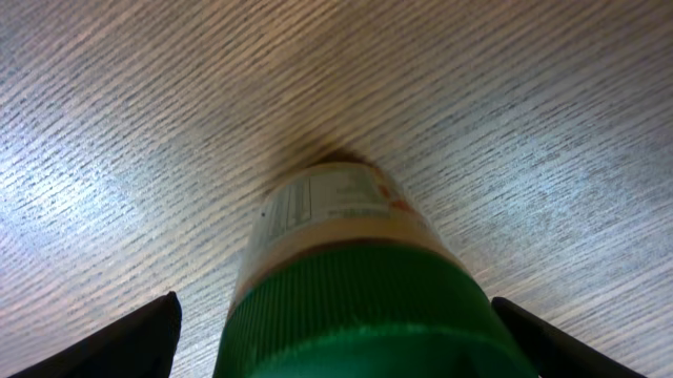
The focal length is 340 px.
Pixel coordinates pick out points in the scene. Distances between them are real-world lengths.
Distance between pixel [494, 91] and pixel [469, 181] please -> ~35mm
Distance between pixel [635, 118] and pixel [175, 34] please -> ~172mm
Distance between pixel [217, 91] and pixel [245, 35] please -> ~21mm
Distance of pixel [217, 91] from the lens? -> ~117mm
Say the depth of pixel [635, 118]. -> ~132mm
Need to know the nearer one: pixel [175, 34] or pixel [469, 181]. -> pixel [175, 34]
